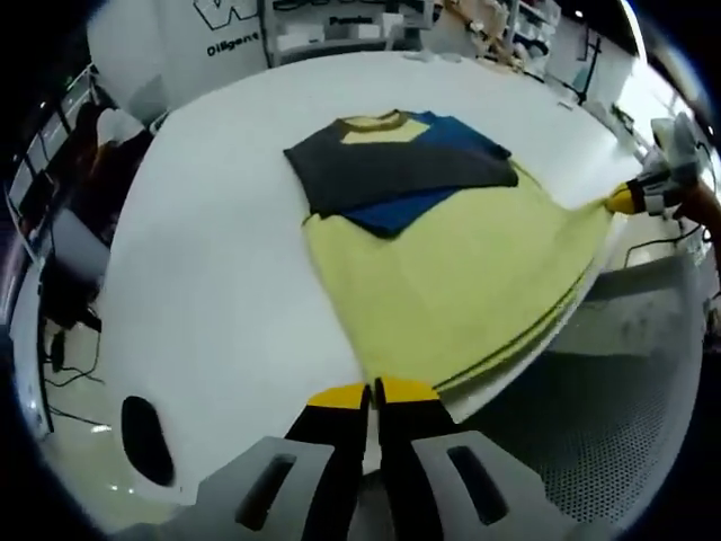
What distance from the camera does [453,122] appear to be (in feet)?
1.204

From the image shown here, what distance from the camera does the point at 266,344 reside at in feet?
0.619

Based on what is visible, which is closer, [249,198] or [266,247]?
[266,247]

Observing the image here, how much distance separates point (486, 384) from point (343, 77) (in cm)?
75.7

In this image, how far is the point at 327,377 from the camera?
17.7 cm

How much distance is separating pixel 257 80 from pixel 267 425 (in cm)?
96.2

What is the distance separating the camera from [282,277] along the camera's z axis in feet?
0.719

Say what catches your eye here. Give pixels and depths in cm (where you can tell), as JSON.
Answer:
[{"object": "perforated grey floor", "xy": [608, 428]}, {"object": "white table", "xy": [225, 248], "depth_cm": 23.6}, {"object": "yellow T-shirt", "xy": [451, 271], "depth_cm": 22.1}]

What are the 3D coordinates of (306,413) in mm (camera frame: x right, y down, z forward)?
(-22, 54, 77)

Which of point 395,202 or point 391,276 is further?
point 395,202

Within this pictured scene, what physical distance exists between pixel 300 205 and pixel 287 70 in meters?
0.782

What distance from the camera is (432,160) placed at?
29.8 centimetres

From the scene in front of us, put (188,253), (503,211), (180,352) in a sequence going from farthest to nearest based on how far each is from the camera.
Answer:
1. (503,211)
2. (188,253)
3. (180,352)

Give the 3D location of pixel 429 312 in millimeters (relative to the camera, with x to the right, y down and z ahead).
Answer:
(56, 37, 200)

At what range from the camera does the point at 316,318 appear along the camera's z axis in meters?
0.201

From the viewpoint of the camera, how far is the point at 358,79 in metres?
0.507

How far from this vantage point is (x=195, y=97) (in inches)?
51.10

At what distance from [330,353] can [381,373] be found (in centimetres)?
4.5
